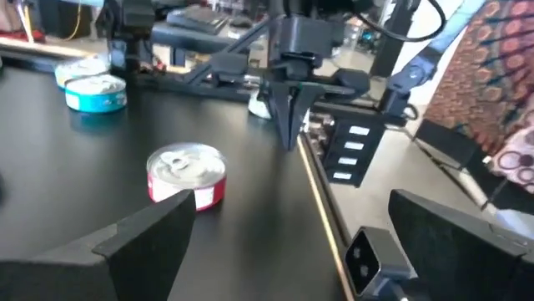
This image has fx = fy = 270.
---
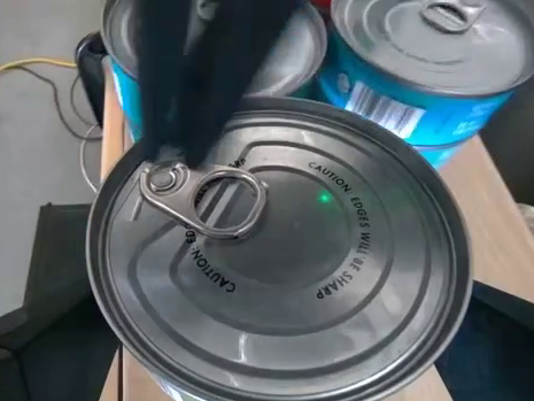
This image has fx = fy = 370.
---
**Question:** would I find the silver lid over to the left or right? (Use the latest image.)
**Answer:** right

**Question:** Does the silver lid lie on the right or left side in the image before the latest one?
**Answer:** left

